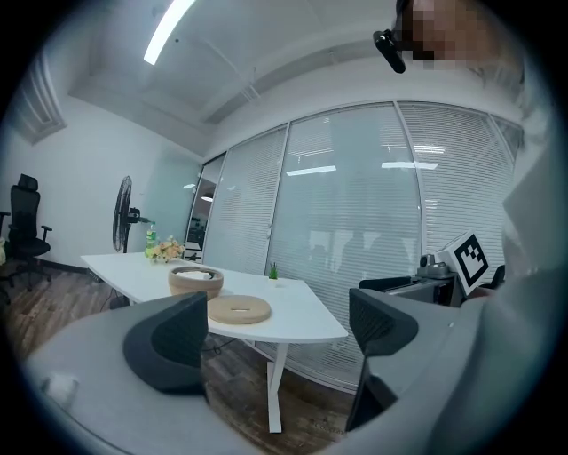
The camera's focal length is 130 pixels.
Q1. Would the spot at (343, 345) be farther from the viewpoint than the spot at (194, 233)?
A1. Nope

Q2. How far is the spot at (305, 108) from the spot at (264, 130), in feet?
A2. 1.9 feet

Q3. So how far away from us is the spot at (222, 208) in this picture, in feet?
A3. 5.4 feet

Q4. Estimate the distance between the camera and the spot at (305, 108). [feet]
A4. 4.0 feet

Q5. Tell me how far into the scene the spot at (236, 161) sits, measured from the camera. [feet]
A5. 5.6 feet

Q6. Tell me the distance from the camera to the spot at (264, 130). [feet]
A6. 4.8 feet

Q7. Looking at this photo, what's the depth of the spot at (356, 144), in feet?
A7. 2.9 feet

